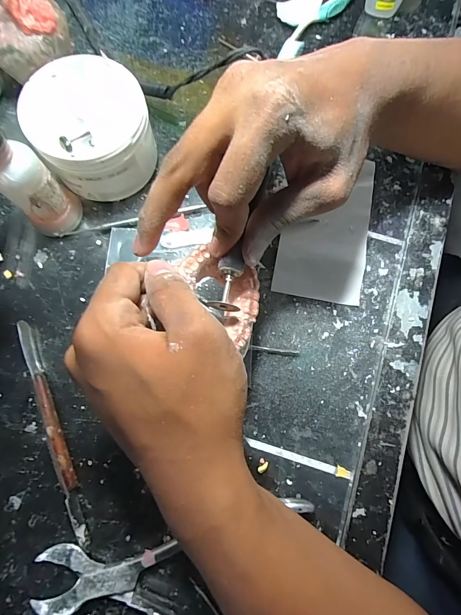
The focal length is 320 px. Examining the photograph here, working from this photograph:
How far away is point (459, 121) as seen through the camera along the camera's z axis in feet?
0.749

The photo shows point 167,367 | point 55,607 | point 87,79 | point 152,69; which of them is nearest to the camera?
point 167,367

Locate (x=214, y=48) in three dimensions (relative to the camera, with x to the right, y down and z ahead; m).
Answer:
(-0.016, -0.265, 0.329)

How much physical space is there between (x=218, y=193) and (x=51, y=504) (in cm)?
24.9

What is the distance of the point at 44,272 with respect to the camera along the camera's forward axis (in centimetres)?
27.6

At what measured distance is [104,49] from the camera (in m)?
0.317

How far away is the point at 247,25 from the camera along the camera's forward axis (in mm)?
337

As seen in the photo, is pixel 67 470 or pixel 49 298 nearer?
pixel 67 470

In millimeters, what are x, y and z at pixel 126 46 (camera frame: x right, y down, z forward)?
(-107, -268, 330)

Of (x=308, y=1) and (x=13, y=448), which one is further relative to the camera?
(x=308, y=1)

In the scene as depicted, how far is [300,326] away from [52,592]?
10.24 inches

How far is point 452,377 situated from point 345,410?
135mm

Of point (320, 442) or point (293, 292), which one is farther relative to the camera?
point (293, 292)

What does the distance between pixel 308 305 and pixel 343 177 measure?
0.118m

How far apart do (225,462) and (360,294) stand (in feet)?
0.625

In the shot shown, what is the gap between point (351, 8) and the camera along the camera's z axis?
0.345 metres

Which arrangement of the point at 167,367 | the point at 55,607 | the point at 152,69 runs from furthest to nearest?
1. the point at 152,69
2. the point at 55,607
3. the point at 167,367

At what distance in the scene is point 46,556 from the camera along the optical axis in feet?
0.734

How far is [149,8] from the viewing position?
0.340 meters

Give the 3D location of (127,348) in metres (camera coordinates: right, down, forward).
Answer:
(-0.045, 0.018, 0.140)

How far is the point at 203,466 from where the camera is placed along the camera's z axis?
143 millimetres

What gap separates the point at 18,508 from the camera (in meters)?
0.235

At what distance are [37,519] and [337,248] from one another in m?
0.314
